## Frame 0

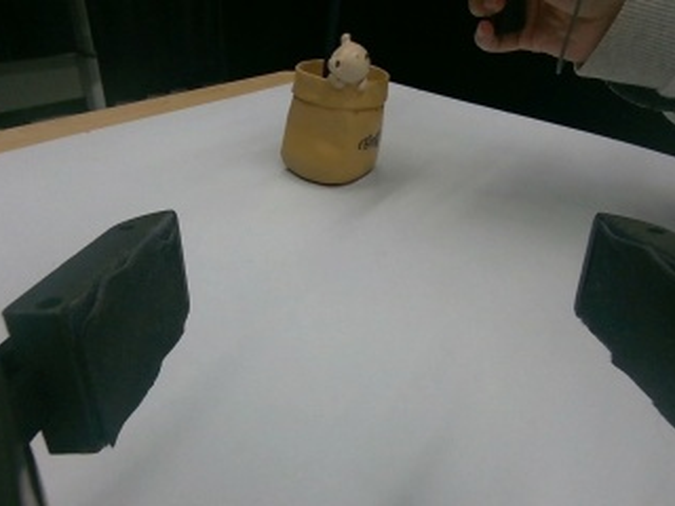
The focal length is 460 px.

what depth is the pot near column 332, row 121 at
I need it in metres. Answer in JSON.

{"value_m": 0.333}

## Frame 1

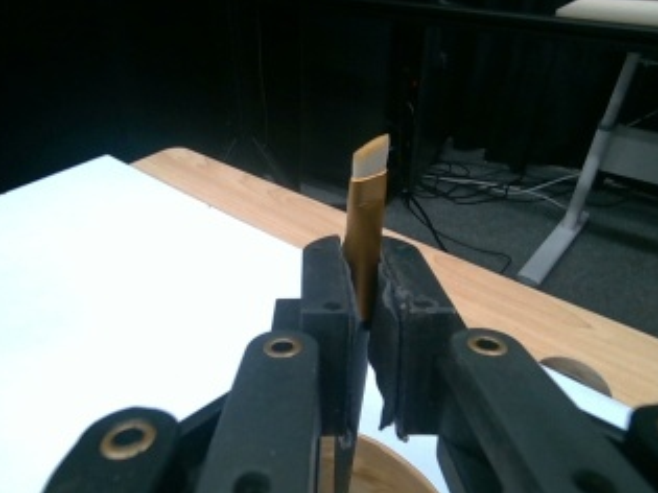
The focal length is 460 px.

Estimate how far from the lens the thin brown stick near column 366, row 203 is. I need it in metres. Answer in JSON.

{"value_m": 0.093}

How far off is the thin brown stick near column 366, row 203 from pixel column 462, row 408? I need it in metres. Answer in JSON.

{"value_m": 0.044}

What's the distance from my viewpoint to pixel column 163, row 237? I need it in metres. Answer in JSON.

{"value_m": 0.427}

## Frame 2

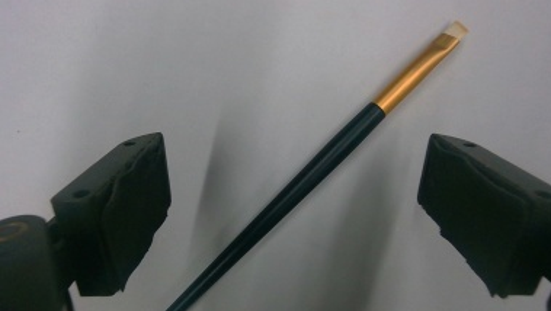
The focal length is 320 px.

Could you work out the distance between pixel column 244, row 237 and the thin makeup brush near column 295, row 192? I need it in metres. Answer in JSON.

{"value_m": 0.026}

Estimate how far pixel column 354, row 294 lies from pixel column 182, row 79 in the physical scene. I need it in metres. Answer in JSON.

{"value_m": 0.107}

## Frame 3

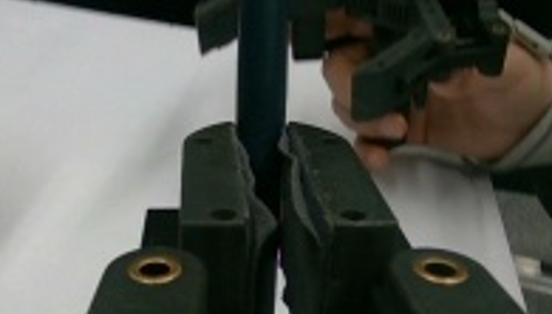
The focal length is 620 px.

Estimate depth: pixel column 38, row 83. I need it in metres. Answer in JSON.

{"value_m": 0.417}

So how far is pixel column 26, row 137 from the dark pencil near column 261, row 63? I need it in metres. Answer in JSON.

{"value_m": 0.299}

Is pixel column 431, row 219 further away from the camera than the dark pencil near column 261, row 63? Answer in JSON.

{"value": true}

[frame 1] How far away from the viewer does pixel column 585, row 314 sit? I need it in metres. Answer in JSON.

{"value_m": 0.372}

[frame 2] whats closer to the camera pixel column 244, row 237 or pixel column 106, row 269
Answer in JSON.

{"value": "pixel column 106, row 269"}

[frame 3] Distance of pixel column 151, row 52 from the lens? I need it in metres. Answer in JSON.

{"value_m": 0.486}

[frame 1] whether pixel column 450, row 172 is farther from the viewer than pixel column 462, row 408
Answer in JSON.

{"value": true}

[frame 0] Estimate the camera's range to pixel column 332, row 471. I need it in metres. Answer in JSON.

{"value_m": 0.168}

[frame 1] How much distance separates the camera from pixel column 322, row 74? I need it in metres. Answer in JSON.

{"value_m": 1.468}

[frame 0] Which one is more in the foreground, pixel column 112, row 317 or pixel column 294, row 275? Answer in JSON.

{"value": "pixel column 112, row 317"}

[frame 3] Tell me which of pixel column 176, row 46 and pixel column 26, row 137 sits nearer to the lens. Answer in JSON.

{"value": "pixel column 26, row 137"}

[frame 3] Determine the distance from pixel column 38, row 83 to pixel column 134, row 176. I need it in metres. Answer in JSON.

{"value_m": 0.129}

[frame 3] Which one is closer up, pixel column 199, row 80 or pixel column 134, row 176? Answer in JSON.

{"value": "pixel column 134, row 176"}

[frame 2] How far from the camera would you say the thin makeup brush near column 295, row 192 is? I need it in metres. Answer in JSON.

{"value_m": 0.117}

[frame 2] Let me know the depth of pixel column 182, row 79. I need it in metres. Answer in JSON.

{"value_m": 0.122}

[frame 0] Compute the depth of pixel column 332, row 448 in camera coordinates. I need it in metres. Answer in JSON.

{"value_m": 0.176}

